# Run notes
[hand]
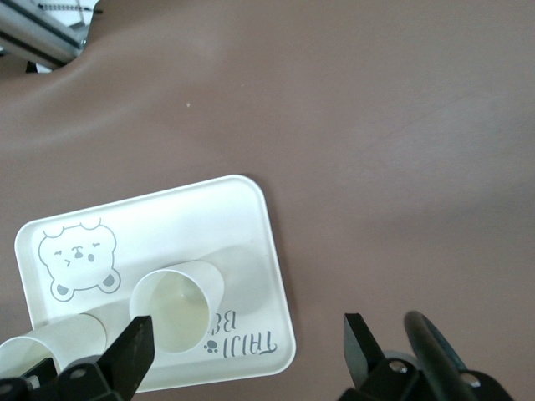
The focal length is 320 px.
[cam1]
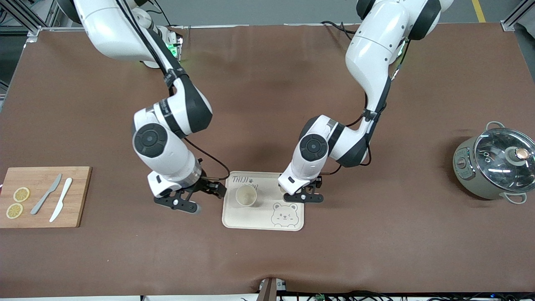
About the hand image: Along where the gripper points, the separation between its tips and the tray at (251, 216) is 7.7 inches.
